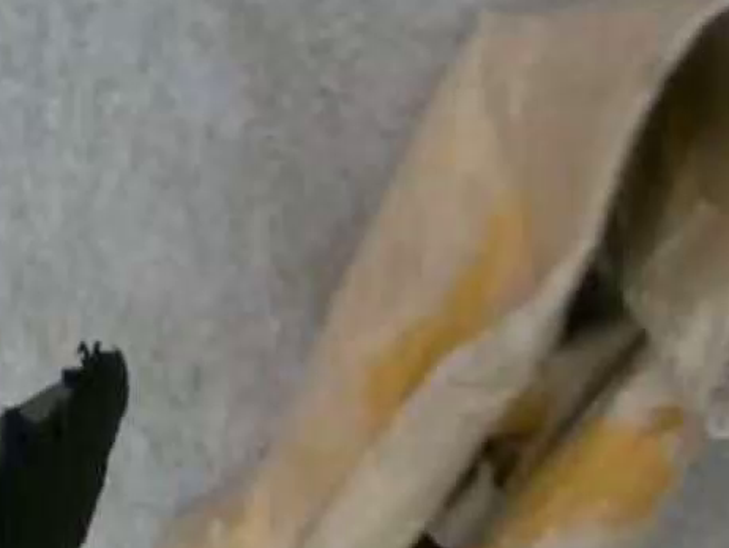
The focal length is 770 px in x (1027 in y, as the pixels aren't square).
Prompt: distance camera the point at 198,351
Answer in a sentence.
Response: The z-distance from the camera to the point at 198,351 is 18.2 cm.

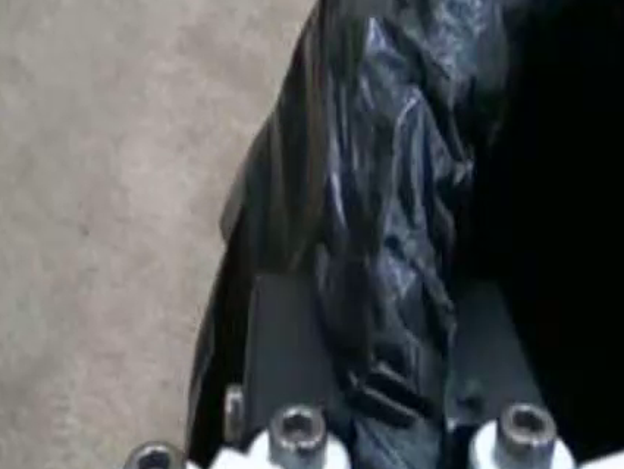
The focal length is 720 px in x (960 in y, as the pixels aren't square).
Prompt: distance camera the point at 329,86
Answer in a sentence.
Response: The z-distance from the camera to the point at 329,86 is 12.2 cm.

